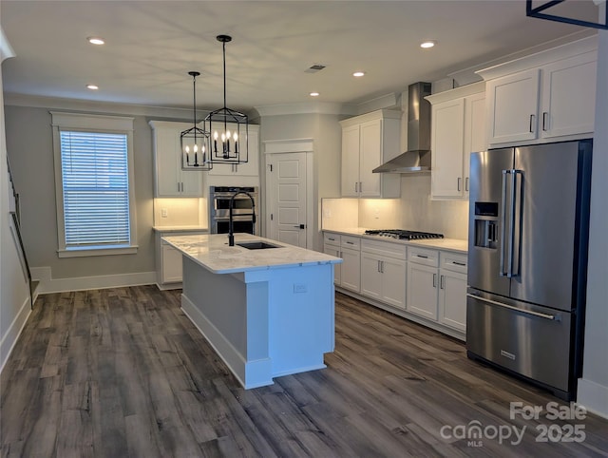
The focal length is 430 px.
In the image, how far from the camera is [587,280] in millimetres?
2875

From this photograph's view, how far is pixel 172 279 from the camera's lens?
6402 millimetres

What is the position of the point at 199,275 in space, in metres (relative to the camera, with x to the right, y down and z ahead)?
(-1.13, 0.50, 4.65)

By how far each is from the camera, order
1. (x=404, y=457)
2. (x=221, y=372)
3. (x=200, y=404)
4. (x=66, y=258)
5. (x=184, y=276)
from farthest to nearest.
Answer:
(x=66, y=258) → (x=184, y=276) → (x=221, y=372) → (x=200, y=404) → (x=404, y=457)

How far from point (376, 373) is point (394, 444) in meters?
0.99

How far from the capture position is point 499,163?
3.39 m

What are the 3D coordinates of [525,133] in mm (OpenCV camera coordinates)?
(1734, -746, 3359)

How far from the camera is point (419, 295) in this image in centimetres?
466

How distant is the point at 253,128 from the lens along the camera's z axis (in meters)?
6.70

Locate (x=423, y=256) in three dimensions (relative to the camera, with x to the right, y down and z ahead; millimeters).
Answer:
(1267, 288, 4566)

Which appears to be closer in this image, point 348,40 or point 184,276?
point 348,40

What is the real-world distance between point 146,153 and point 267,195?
1983 mm

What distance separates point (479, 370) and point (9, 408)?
11.5ft

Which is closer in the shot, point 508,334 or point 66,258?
point 508,334

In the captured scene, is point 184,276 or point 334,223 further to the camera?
point 334,223

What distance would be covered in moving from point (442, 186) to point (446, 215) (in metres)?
0.57

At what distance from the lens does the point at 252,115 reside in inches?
276

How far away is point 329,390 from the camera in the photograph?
320 centimetres

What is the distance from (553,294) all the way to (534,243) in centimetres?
38

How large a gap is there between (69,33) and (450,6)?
3.00m

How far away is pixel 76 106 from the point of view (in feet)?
20.4

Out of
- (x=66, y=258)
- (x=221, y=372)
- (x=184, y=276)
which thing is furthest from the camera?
(x=66, y=258)

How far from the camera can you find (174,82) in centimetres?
507
